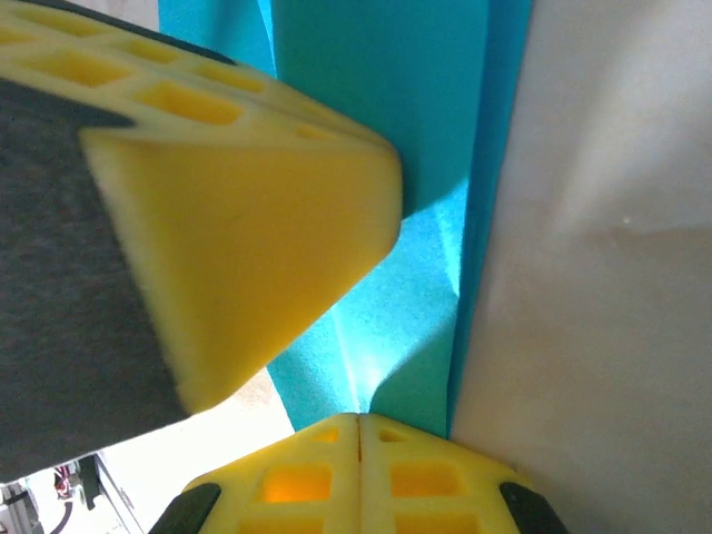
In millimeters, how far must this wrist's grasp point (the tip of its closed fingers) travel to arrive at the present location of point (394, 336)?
29

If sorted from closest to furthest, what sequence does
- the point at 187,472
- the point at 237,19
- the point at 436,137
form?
the point at 436,137
the point at 237,19
the point at 187,472

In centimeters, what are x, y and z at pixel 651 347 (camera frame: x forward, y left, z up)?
(5.2, -3.6, -0.9)

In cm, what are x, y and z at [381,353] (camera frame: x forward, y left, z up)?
(8.1, -0.5, -1.5)

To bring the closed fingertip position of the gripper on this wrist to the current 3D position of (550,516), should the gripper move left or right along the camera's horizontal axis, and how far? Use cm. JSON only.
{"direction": "right", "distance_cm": 2.5}

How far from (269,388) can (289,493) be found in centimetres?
4.8

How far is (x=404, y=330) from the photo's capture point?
76 mm

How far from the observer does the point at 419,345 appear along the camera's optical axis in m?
0.07

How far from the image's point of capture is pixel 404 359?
7.8 centimetres

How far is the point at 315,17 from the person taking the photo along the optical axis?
6.8 cm

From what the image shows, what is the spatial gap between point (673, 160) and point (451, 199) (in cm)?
2.6

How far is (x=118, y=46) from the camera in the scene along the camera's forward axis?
0.06m

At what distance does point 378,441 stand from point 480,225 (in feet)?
0.14

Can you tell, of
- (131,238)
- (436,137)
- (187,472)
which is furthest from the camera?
(187,472)

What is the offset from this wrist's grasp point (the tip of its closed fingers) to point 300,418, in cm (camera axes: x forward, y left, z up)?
(1.4, 1.4, -0.1)

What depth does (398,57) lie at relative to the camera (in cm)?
6.1

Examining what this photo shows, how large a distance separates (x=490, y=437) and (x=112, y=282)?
6.1 cm

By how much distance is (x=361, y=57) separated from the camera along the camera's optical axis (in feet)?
0.21

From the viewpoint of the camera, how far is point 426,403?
3.05 inches

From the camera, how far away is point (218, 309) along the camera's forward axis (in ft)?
0.16

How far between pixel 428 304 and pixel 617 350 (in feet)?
0.09

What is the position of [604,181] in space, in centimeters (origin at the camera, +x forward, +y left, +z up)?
(5.2, -3.0, 1.1)

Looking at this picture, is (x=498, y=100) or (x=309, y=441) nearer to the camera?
(x=498, y=100)

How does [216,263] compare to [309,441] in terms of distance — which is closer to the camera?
[216,263]

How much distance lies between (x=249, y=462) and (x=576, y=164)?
6.5cm

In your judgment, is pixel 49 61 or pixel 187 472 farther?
pixel 187 472

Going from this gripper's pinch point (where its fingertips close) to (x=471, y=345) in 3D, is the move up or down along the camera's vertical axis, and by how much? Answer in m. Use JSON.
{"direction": "up", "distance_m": 0.023}
